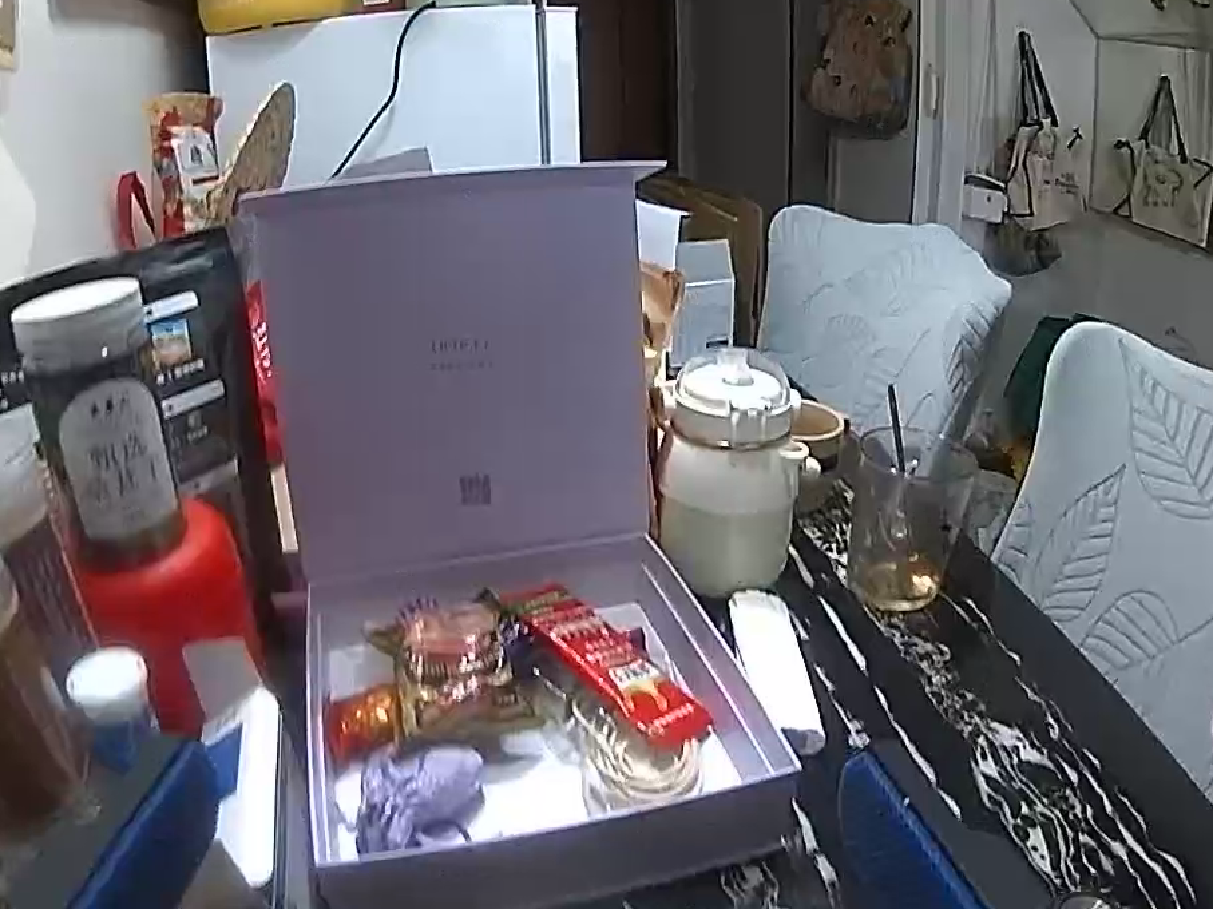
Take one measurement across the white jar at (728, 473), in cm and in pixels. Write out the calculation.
Physical span ≈ 9.0 cm
Opposite edges: (661, 462), (797, 486)
Span in pixels = sqrt((797 - 661)^2 + (486 - 462)^2) = 138 px
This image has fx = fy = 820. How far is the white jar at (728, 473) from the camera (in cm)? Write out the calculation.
Depth = focal length * physical span / span in pixels = 820 * 9.0 / 138 = 53.5 cm
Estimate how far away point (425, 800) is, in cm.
37.4
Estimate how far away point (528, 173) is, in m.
0.416
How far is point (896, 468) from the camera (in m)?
0.510
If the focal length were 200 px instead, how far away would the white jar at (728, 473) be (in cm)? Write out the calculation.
Depth = focal length * physical span / span in pixels = 200 * 9.0 / 138 = 13.0 cm
